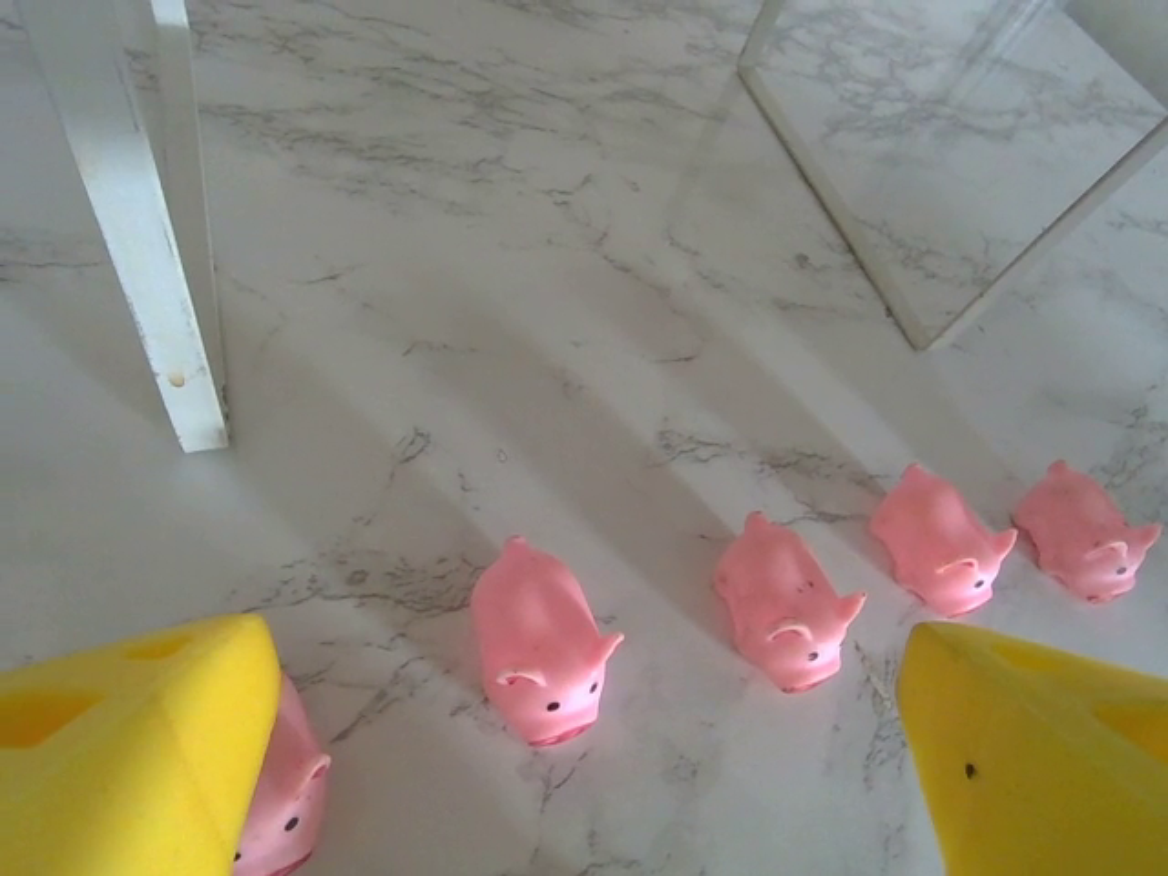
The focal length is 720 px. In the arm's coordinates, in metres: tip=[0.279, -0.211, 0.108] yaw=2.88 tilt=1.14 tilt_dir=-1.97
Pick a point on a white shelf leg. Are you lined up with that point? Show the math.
White shelf leg: at (75, 37)
Spot straight below the gripper: (471, 775)
Offset right in the image ≈ -0.085 m
Offset up in the image ≈ 0.075 m
Image right, in the arm's axes = (cos(yaw), sin(yaw)) = (cos(2.88), sin(2.88)) = (-0.966, 0.259)
Image up, in the arm's axes = (-sin(yaw), cos(yaw)) = (-0.259, -0.966)
Move = offset right · image right + offset up · image up = -0.085 · (-0.966, 0.259) + 0.075 · (-0.259, -0.966) = (0.063, -0.094) m
New position = tip + move = (0.279, -0.211) + (0.063, -0.094) = (0.342, -0.305) m
Length of the move = √(0.063² + (-0.094)²) = 0.113 m
Lined up (within 0.02 m)? 0.113 ≥ 0.02, so no
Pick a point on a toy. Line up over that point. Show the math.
Toy: at (544, 652)
Spot straight below the gripper: (471, 775)
Offset right in the image ≈ 0.011 m
Offset up in the image ≈ 0.024 m
Image right, in the arm's axes = (cos(yaw), sin(yaw)) = (cos(2.88), sin(2.88)) = (-0.966, 0.259)
Image up, in the arm's axes = (-sin(yaw), cos(yaw)) = (-0.259, -0.966)
Move = offset right · image right + offset up · image up = 0.011 · (-0.966, 0.259) + 0.024 · (-0.259, -0.966) = (-0.017, -0.020) m
New position = tip + move = (0.279, -0.211) + (-0.017, -0.020) = (0.262, -0.231) m
Length of the move = √((-0.017)² + (-0.020)²) = 0.026 m
Lined up before the move (within 0.02 m)? 0.026 ≥ 0.02, so no
